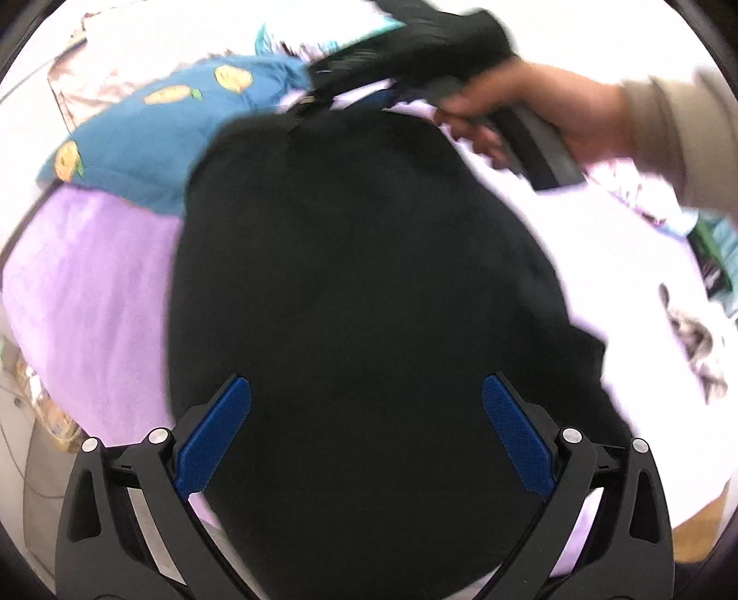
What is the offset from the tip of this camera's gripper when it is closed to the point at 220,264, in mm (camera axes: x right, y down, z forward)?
(-88, -59, 27)

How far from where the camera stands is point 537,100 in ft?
0.362

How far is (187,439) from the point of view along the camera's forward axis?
0.206ft

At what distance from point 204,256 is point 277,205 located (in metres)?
0.058

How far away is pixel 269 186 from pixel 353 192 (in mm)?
57

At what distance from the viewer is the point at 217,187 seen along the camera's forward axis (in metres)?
0.177

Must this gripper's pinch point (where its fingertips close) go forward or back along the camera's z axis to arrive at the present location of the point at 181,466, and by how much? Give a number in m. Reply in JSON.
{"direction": "back", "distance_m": 0.077}

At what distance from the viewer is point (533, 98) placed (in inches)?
4.36

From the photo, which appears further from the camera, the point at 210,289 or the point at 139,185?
the point at 139,185

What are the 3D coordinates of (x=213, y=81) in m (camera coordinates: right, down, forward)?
(-0.283, -0.412, 0.350)

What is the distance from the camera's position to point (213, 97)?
13.74 inches

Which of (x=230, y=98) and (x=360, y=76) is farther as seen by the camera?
(x=230, y=98)

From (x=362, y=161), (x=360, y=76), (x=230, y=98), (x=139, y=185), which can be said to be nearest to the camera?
(x=360, y=76)

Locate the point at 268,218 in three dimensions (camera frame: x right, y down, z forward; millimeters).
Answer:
(-62, -54, 169)

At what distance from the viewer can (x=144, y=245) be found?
258mm

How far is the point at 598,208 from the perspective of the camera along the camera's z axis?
0.511m

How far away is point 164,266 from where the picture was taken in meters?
0.256

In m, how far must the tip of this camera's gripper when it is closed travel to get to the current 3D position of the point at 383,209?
0.107

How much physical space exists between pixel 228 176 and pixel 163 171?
0.741ft

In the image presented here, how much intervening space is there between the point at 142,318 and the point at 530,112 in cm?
37.3

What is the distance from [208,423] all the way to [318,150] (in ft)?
0.605

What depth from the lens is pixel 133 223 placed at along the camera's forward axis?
0.264 meters

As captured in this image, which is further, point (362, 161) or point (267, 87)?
point (267, 87)

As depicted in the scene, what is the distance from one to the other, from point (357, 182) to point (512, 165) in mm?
113

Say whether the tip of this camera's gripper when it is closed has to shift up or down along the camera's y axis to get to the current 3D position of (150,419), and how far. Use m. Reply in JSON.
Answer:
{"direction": "down", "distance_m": 0.073}

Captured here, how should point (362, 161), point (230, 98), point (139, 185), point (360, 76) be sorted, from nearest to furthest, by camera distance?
point (360, 76), point (362, 161), point (139, 185), point (230, 98)

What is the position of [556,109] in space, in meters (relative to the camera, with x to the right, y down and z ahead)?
(0.109, -0.110, 0.106)
